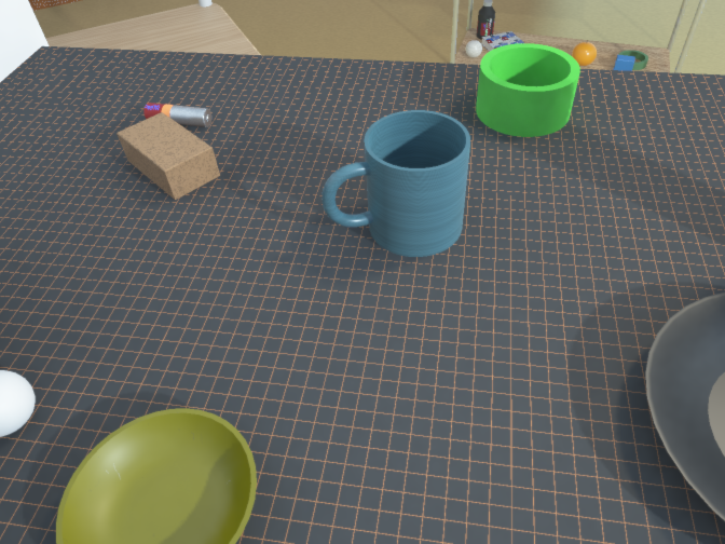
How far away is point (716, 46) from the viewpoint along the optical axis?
6.716 feet

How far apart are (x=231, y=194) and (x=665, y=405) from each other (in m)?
0.373

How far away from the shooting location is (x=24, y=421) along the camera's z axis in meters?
0.361

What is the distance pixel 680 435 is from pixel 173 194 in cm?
42.2

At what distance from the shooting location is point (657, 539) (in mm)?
305

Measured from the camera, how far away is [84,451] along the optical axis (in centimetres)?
35.8

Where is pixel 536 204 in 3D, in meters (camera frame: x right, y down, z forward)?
(0.147, -0.057, 0.491)

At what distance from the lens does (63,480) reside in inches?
13.64

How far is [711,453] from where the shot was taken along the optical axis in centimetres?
32.7

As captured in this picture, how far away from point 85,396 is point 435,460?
0.228 m

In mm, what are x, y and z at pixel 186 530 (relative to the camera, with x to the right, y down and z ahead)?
(-95, 139, 319)

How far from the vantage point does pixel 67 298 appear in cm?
44.5

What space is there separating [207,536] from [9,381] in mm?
154

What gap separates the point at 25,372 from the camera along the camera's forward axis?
401 mm

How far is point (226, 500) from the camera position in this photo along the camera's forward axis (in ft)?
1.074

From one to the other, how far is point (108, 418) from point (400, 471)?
0.186 meters

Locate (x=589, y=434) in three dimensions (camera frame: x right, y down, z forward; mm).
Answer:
(136, 97, 348)
